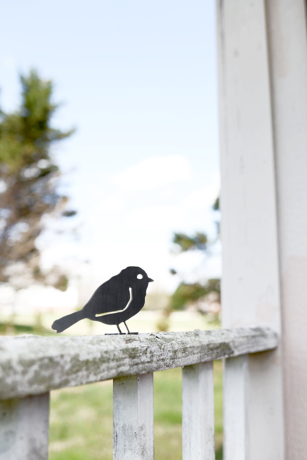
<question>How much distance separates the camera from the bird statue? In cm, please. Tell me briefly.</question>
<answer>63.6 cm.</answer>
<question>If I'm looking through this camera, how far away is the surface at [134, 300]? In cm, please. Tell me briefly.</question>
<answer>Its depth is about 65.8 cm.</answer>
<question>Please tell me the depth of the surface at [203, 372] as seen from the camera. In cm, please. Tell me briefly.</question>
<answer>About 80.3 cm.</answer>
<question>Quick sanity check: the surface at [119, 289] more than 100 cm out from the camera? (Y/N)</question>
<answer>N</answer>
<question>Could you estimate how far the surface at [129, 358] is from the camera? In cm, please. Tell me briefly.</question>
<answer>60.5 cm or so.</answer>
<question>Between the surface at [203, 372] and the bird statue at pixel [112, 300], what's the distance? In cm, please. Tell me briefly.</question>
<answer>Around 25.7 cm, point to point.</answer>
